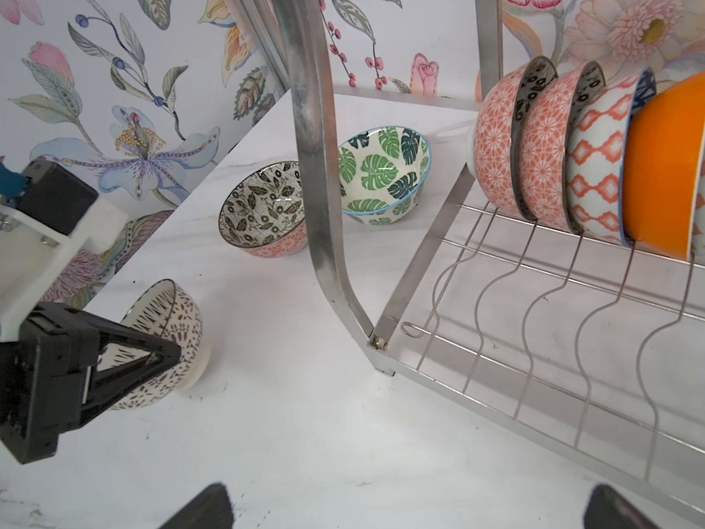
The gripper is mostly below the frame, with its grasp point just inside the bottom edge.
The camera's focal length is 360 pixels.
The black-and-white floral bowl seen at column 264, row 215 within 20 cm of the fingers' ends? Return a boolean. False
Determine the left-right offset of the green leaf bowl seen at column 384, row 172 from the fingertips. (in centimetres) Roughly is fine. 3 cm left
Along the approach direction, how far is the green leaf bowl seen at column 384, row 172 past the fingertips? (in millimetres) 392 mm
